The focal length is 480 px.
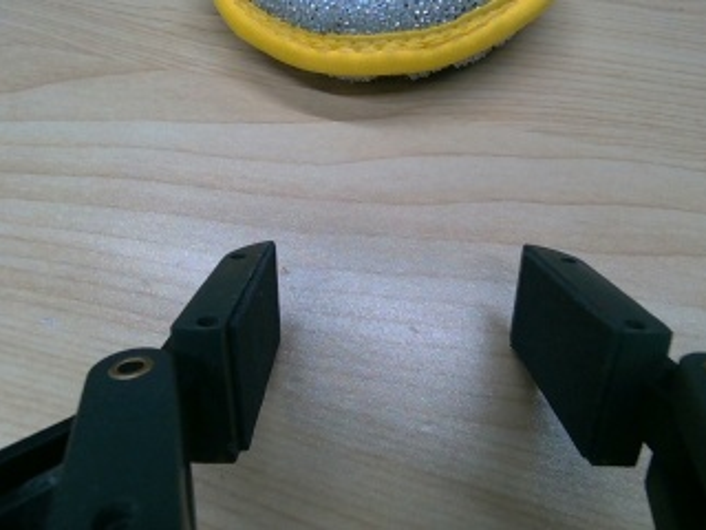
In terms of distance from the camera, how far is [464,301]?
11.4 cm

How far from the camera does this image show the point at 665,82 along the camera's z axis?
150 mm

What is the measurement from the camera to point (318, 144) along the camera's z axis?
5.39 inches

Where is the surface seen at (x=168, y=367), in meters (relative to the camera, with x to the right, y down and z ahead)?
(-0.025, 0.014, 0.064)

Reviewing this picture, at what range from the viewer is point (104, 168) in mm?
133

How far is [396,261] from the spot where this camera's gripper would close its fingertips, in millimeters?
10

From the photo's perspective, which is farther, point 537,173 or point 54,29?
point 54,29

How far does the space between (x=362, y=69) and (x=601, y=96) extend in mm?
75

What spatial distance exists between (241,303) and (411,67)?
9.0cm

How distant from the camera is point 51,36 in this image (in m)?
0.161

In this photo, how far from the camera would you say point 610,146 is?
13.7 centimetres

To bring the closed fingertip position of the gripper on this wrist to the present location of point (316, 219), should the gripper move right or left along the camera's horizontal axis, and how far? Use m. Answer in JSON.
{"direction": "left", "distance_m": 0.020}

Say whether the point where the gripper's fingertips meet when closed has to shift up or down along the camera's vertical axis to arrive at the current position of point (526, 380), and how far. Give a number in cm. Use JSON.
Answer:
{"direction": "down", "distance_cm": 1.9}

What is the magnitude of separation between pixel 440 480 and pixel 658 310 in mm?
66

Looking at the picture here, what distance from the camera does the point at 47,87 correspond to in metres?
0.149

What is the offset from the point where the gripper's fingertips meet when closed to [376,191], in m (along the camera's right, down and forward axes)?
(-0.004, -0.026, 0.017)

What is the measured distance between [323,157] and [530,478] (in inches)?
3.68

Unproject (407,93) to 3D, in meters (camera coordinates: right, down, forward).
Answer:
(0.017, -0.052, 0.147)

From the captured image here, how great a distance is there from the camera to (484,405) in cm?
10.2

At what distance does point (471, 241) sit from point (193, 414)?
3.12 inches

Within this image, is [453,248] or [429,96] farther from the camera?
[429,96]

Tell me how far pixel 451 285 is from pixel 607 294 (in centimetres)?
4.4

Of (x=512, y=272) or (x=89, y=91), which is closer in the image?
(x=512, y=272)

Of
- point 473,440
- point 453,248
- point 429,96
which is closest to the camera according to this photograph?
point 473,440

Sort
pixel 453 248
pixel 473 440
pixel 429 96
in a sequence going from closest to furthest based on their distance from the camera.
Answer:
1. pixel 473 440
2. pixel 453 248
3. pixel 429 96

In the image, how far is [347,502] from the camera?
0.093m

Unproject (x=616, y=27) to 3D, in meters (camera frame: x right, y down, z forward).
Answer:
(0.091, -0.082, 0.163)
